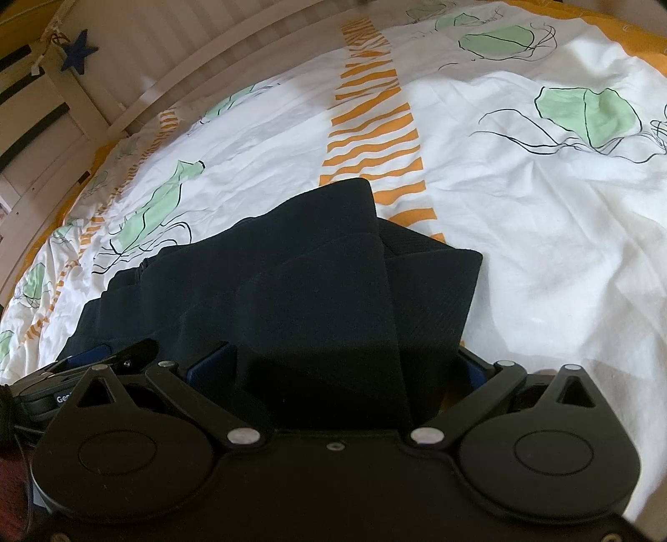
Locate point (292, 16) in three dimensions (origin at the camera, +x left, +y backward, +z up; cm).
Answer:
(16.1, -81.6, 91.0)

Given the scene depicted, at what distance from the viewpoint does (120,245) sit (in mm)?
464

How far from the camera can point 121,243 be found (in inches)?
18.38

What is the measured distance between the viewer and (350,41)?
65.6 cm

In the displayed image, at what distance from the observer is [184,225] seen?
350mm

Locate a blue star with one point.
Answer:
[79,50]

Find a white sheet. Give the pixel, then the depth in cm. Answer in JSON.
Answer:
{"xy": [521, 234], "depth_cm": 13.6}

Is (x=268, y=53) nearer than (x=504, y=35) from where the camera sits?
No

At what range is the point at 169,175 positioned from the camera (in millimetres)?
583

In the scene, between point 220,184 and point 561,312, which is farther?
point 220,184

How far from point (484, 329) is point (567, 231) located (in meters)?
0.07

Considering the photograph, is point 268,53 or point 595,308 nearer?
point 595,308

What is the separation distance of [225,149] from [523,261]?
0.51 meters

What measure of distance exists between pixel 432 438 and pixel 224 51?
1318 mm

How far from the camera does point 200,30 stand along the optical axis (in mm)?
837

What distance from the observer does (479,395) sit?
7.0 centimetres

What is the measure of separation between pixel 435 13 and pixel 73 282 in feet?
3.49

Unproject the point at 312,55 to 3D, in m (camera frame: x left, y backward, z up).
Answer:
(0.071, -0.705, 0.602)

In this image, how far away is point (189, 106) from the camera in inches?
39.02
